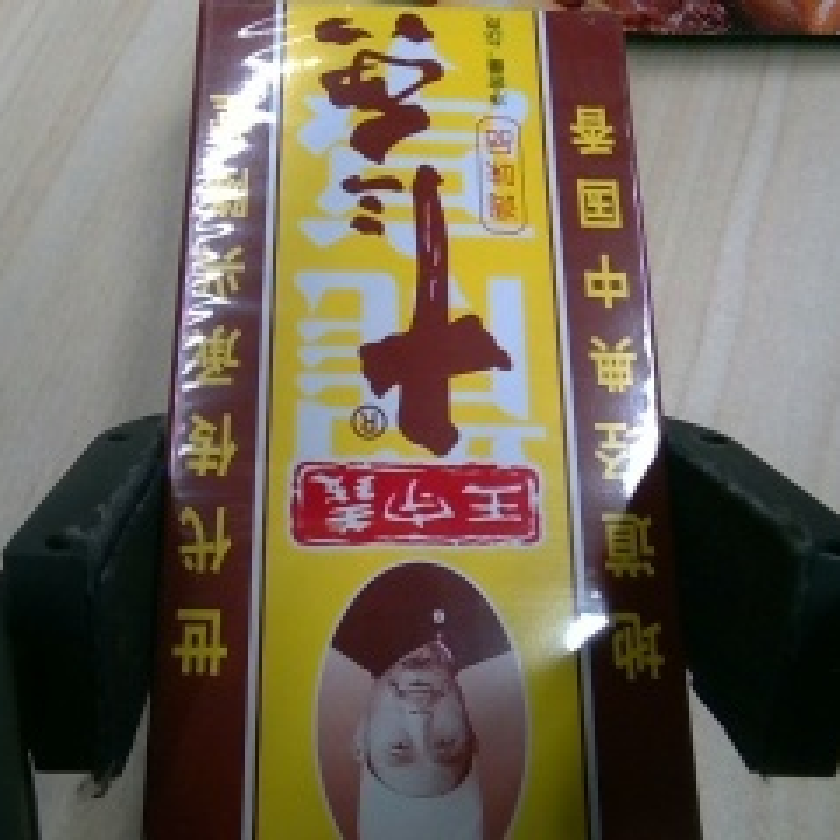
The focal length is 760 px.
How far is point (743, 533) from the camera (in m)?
0.07
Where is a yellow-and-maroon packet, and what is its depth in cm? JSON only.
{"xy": [418, 663], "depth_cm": 7.2}
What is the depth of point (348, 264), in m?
0.08
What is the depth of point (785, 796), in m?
0.10
